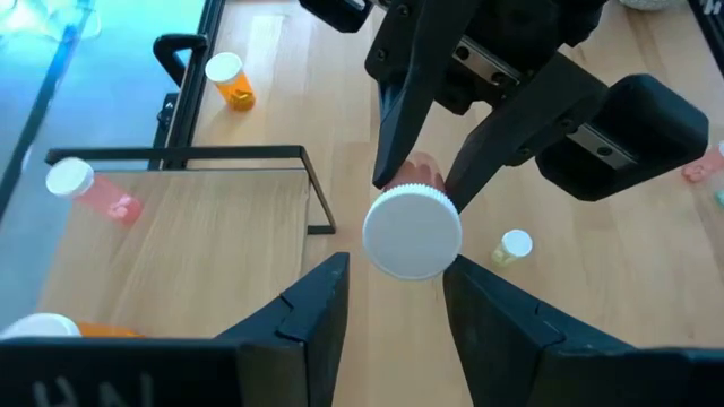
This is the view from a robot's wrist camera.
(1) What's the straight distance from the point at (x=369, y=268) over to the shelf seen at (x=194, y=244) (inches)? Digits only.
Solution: 7.8
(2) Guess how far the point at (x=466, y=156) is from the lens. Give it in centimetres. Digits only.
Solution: 15.2
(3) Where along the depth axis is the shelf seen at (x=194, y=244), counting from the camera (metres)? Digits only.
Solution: 0.285
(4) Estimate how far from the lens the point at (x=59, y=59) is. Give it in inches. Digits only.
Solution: 63.1
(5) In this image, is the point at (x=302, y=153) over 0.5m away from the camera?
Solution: no
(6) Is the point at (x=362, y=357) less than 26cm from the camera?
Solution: no
